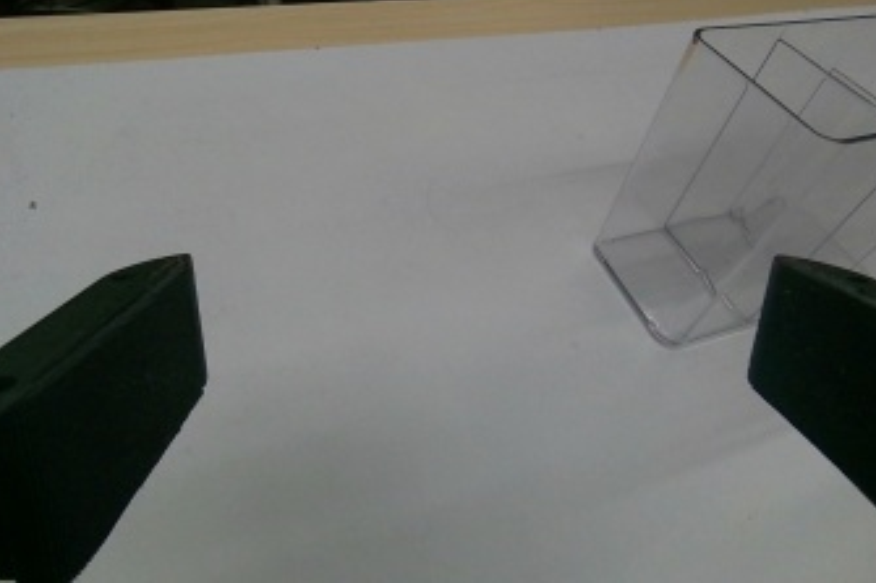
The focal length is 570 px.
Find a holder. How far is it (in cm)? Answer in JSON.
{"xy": [785, 176], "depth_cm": 16.5}
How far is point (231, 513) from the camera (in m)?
0.168
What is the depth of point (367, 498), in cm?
17.6
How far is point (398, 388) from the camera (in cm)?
20.1
